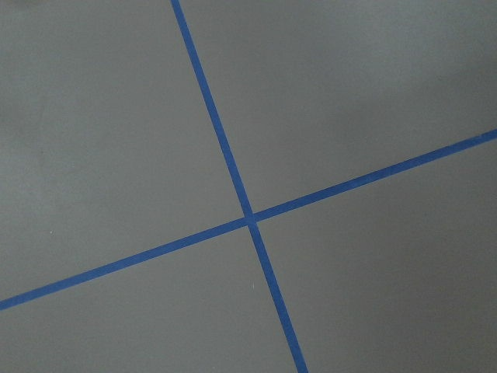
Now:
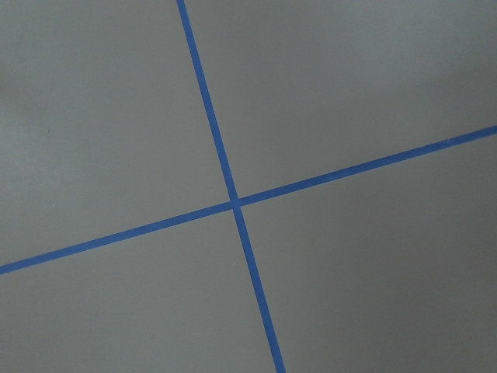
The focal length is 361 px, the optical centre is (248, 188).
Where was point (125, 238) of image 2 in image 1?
[130, 265]
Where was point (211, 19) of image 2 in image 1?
[211, 22]
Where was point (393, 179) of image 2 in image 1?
[423, 182]
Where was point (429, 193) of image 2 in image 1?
[464, 195]
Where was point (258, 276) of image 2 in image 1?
[282, 299]
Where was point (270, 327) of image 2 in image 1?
[299, 356]
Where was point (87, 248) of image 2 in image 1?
[89, 278]
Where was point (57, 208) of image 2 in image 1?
[54, 236]
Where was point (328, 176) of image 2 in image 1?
[350, 183]
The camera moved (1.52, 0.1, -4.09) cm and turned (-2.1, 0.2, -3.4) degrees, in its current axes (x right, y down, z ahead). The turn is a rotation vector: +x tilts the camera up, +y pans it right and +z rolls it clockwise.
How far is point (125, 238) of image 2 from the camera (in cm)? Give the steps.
In image 1: (130, 265)
Lens distortion: small
With the camera's turn undone = (130, 265) rotated by (2.1, -0.2, 3.4) degrees = (125, 244)
Shift in y = 244 - 238 = 6 px, too small to triangulate
Depth by eye ≈ 43.9 cm
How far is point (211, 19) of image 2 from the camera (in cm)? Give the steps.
In image 1: (211, 22)
Lens distortion: small
With the camera's turn undone = (211, 22) rotated by (2.1, -0.2, 3.4) degrees = (220, 4)
Shift in y = 4 - 19 = -15 px
Pixels from centre = 4 - 188 = -184 px
Depth = (focal length * move down - pixels from centre * move ahead) / shift = (361 * 0.1 - (-184) * (-4.09)) / (-15) = (36.1 - 752.56) / (-15) = -716.46 / (-15) = 47.8 cm
